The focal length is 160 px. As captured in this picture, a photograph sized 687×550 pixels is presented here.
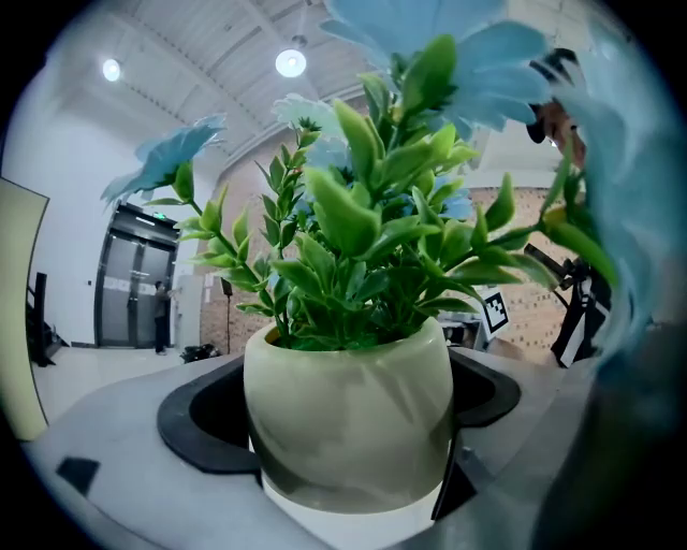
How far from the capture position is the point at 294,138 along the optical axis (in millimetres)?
2813

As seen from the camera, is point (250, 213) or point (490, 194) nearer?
point (490, 194)

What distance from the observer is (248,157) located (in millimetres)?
3446

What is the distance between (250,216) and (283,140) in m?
2.011

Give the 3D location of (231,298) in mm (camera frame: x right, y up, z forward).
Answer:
(-2085, -435, 2524)

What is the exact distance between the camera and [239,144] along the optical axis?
375.6cm

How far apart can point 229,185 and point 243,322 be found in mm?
3693

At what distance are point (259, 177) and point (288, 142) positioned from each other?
1008 mm

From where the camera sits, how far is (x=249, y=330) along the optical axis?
2.224 m

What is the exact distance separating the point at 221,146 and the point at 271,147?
2582mm

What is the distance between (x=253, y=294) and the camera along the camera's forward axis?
230.6cm

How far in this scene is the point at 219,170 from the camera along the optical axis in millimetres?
3920

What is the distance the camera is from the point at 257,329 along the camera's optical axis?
7.106ft

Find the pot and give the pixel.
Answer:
(349, 414)

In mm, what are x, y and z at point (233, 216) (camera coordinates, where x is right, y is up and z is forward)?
(-2488, 1243, 2996)

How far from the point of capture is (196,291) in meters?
2.913
